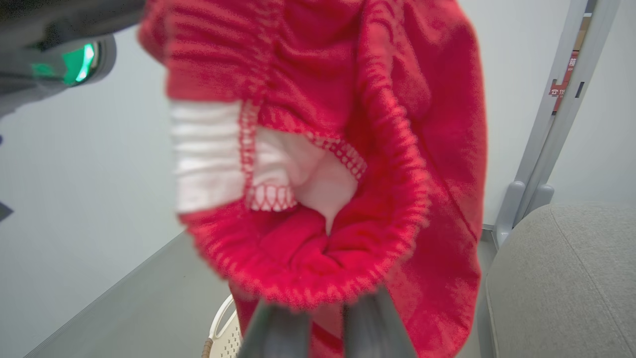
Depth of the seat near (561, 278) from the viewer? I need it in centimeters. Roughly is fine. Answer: roughly 30 centimeters
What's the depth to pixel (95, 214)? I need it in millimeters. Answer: roughly 556 millimeters
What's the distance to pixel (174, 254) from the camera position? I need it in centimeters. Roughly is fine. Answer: roughly 82 centimeters
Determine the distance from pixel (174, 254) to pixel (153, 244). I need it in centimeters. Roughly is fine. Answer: roughly 14 centimeters
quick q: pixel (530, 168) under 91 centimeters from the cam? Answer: yes
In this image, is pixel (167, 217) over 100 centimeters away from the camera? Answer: no
